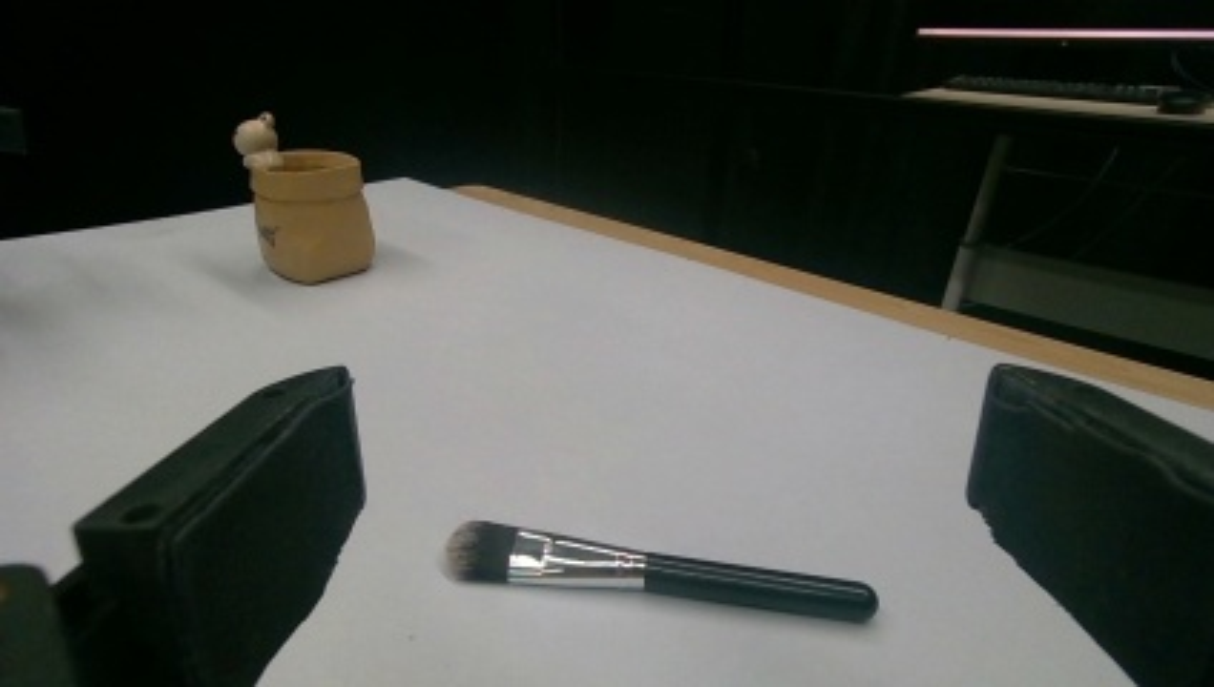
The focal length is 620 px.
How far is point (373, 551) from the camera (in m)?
0.219
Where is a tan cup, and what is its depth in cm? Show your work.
Location: (310, 204)
Edge pixels: (256, 226), (365, 205)
Size in the image = √((365 − 256)² + (226 − 205)²) = 111 px
Real size ≈ 7.3 cm
Distance = focal length × real size ÷ size in the image = 620 × 7.3 ÷ 111 = 40.8 cm
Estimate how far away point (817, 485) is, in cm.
26.2
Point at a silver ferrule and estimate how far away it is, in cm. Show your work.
Location: (559, 562)
Edge pixels: (509, 555), (643, 566)
Size in the image = √((643 − 509)² + (566 − 555)²) = 134 px
Real size ≈ 4.5 cm
Distance = focal length × real size ÷ size in the image = 620 × 4.5 ÷ 134 = 20.8 cm
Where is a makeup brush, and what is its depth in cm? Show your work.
Location: (502, 553)
Edge pixels: (447, 548), (874, 593)
Size in the image = √((874 − 447)² + (593 − 548)²) = 429 px
Real size ≈ 14.1 cm
Distance = focal length × real size ÷ size in the image = 620 × 14.1 ÷ 429 = 20.4 cm
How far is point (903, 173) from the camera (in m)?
1.881
